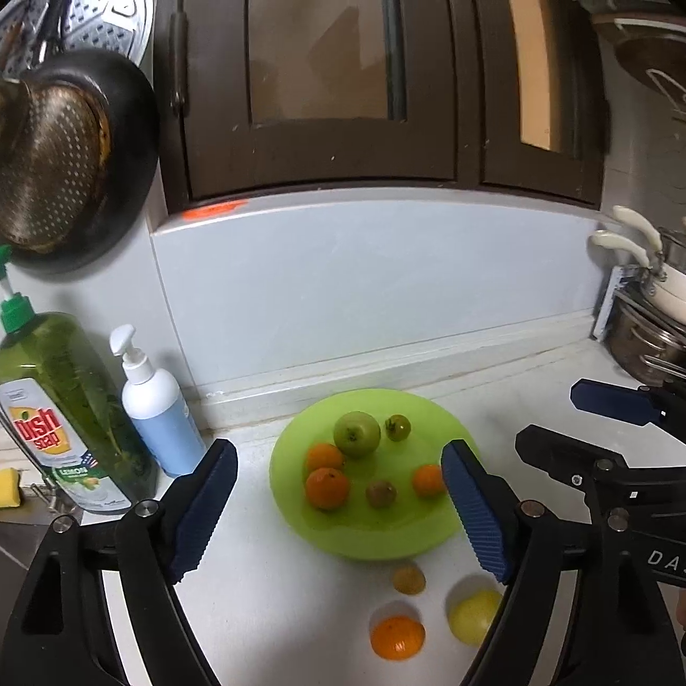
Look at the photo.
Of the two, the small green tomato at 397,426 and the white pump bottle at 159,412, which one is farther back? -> small green tomato
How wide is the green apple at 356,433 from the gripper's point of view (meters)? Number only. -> 0.050
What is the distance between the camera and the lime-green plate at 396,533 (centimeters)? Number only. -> 26.0
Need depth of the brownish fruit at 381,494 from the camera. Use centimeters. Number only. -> 28.1
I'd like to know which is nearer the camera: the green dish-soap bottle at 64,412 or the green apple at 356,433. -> green dish-soap bottle
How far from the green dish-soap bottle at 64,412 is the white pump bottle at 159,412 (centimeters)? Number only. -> 9.1
